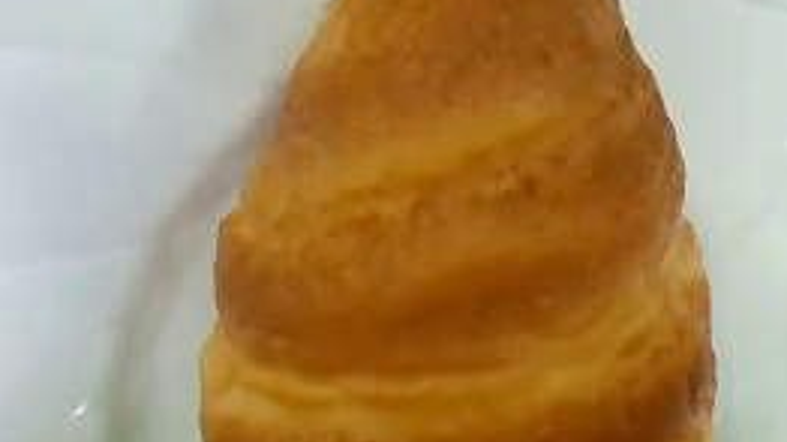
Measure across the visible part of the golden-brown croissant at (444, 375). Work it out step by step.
Physical size ≈ 5.4 cm
Edge pixels: (206, 346), (713, 409)
Size in the image = √((713 - 206)² + (409 - 346)²) = 511 px
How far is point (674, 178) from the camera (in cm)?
10.9
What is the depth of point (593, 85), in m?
0.103
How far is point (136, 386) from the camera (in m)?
0.139
